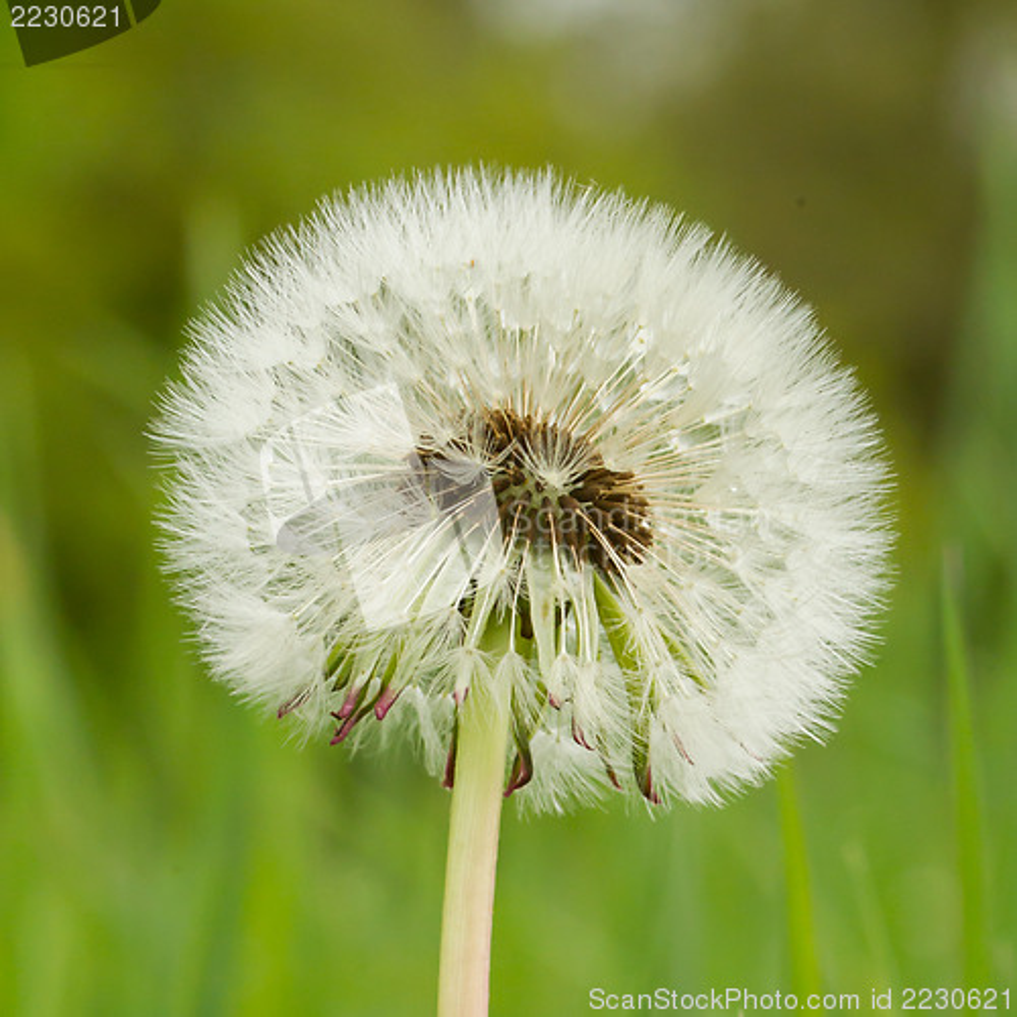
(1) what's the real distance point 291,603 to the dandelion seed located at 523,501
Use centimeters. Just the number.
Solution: 1.7
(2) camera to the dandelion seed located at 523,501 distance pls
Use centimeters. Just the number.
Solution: 12.9
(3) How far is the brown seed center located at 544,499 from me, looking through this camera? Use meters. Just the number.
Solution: 0.129
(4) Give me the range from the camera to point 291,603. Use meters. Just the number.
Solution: 0.133
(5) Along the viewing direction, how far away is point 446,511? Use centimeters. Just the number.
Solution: 13.0
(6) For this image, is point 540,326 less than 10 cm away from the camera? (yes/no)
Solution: no
